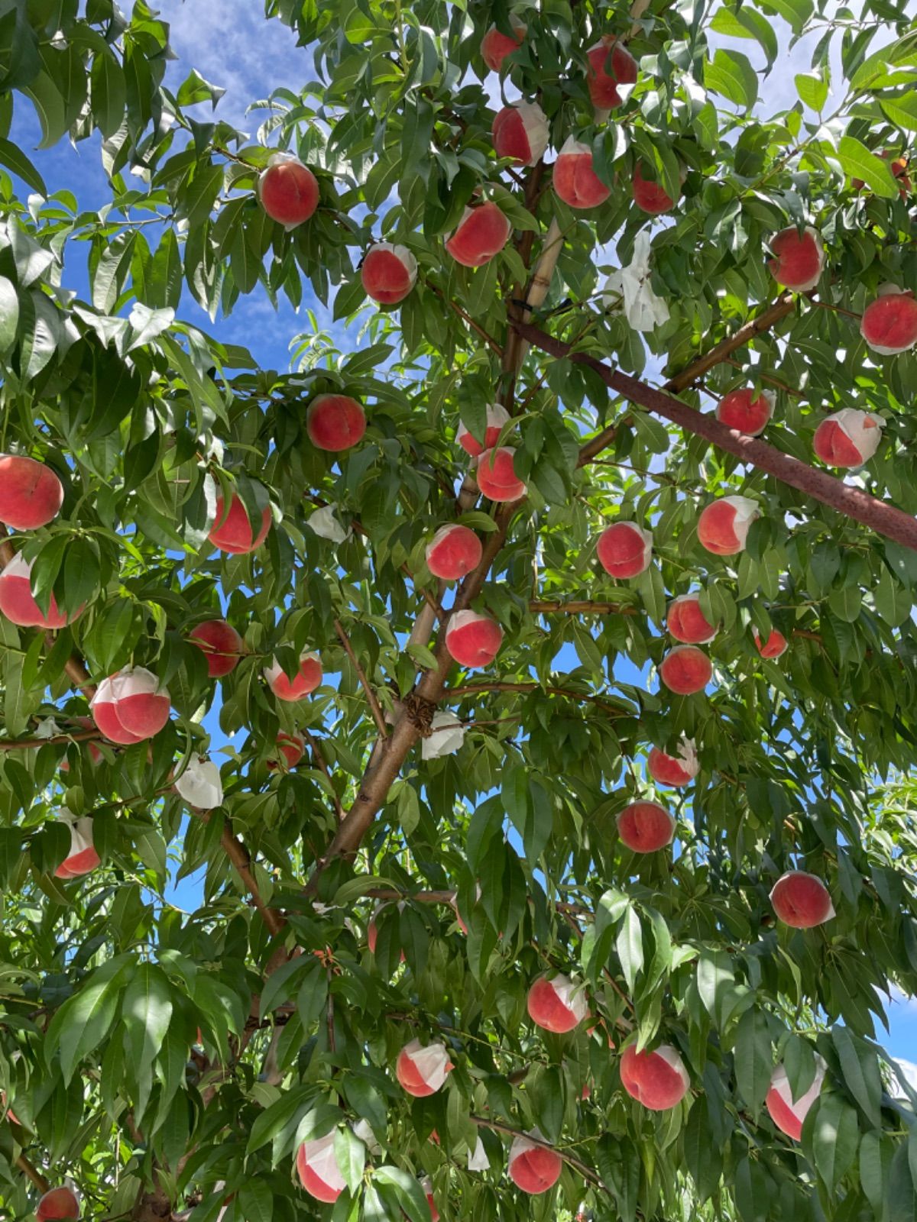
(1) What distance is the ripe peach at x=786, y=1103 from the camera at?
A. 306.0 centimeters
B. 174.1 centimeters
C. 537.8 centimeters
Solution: B
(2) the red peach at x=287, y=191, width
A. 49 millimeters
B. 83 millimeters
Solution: B
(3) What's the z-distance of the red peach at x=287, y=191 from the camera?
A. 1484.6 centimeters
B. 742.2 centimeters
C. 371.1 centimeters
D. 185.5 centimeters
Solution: D
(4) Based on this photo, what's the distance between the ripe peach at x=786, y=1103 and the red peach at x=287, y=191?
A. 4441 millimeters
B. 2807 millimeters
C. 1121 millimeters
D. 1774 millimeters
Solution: C
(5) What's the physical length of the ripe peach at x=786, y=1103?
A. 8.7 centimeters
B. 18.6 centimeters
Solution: A
